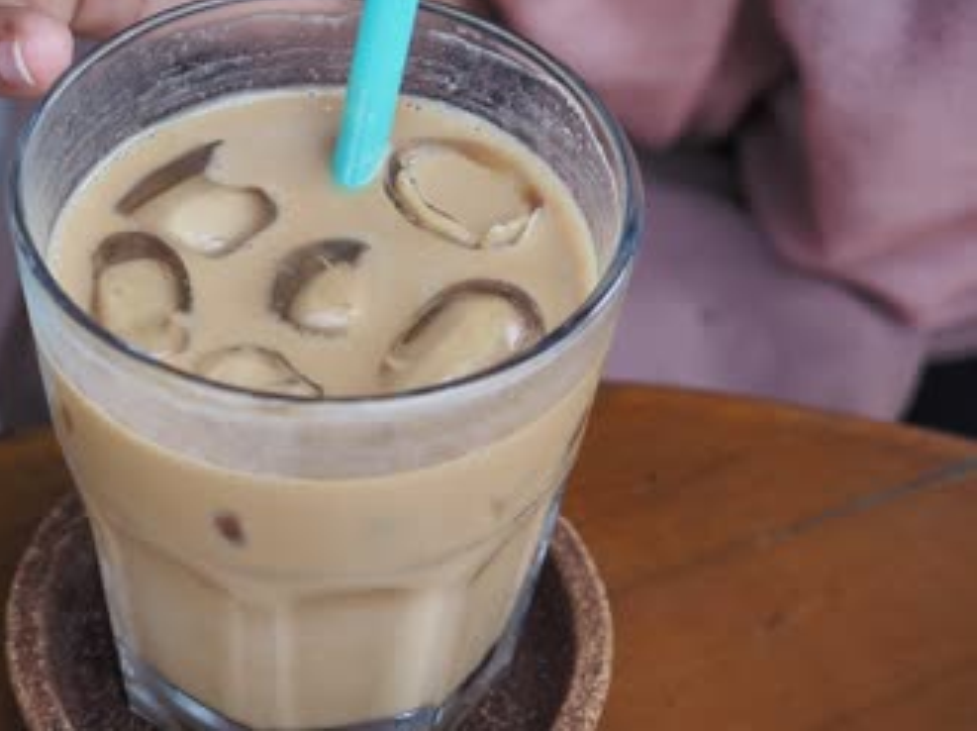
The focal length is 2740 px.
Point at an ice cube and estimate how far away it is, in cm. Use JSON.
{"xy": [461, 334], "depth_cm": 39.4}
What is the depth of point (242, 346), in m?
0.40
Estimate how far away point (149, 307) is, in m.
0.40
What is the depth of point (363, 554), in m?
0.40
